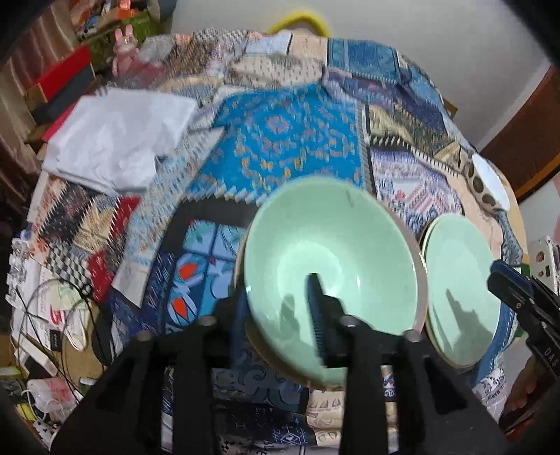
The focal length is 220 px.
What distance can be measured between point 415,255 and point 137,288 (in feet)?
0.874

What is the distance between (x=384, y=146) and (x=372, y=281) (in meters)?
0.225

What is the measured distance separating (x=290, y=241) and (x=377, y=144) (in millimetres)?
237

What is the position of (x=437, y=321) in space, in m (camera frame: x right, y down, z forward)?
(0.154, 0.094, 0.155)

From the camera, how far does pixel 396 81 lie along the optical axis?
509mm

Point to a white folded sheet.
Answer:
(119, 140)

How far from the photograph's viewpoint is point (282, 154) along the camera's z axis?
0.236m

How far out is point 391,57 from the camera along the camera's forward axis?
50.7cm

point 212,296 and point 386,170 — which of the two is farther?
point 386,170

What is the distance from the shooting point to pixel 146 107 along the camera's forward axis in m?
0.378

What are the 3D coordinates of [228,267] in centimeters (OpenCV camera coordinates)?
(-4.3, 3.4, 17.1)

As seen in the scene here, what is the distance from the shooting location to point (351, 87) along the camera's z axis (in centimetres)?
35.8

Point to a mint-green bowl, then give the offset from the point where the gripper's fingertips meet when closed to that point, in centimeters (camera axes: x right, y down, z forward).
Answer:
[333,266], offset (4.2, -0.2, 3.8)

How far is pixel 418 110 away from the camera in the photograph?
405mm

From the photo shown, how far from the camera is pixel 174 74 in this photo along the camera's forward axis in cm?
52.4

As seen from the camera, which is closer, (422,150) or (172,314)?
(172,314)

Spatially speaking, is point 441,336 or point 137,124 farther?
point 137,124

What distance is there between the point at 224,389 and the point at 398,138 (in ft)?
1.336

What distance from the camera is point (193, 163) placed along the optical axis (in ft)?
0.872
